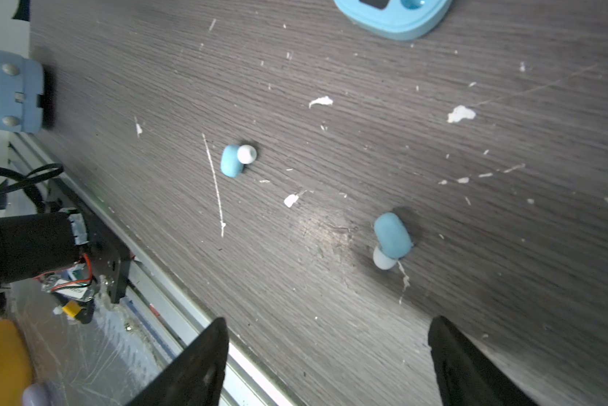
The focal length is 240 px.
1. Sighting down the gripper, is the open charging case @ x=394, y=2 within 5 centimeters of that line?
No.
2. Is the light blue earbud @ x=392, y=239 right of the gripper or left of it?
Hmm, right.
3. How much more must the gripper move forward for its fingers to be level with the light blue earbud @ x=392, y=239? I need it in centimetres.
About 3.3 centimeters along the axis.
4. How far does the TCP still need to travel forward to reach the level of the open charging case @ x=394, y=2? I need it in centimetres.
Around 6.8 centimeters forward.
